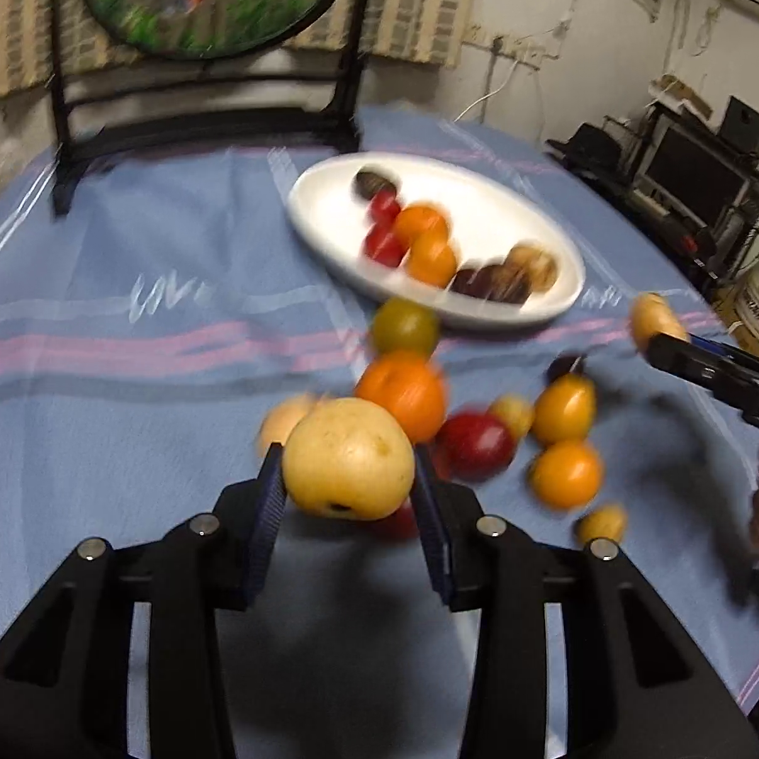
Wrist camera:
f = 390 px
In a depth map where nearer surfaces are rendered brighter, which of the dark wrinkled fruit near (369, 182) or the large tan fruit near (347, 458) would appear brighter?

the large tan fruit

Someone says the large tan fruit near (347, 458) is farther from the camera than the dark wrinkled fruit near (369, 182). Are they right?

no

